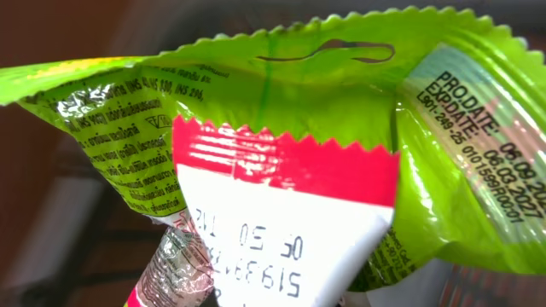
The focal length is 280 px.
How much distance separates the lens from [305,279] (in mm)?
61

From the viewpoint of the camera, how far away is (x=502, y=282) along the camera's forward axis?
0.964 ft

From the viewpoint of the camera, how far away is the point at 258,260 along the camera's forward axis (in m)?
0.064

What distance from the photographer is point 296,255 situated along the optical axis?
6.3 cm

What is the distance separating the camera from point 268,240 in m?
0.064

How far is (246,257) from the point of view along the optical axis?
0.064 m

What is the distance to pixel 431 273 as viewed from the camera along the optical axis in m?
0.305

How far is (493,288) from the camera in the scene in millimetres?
294
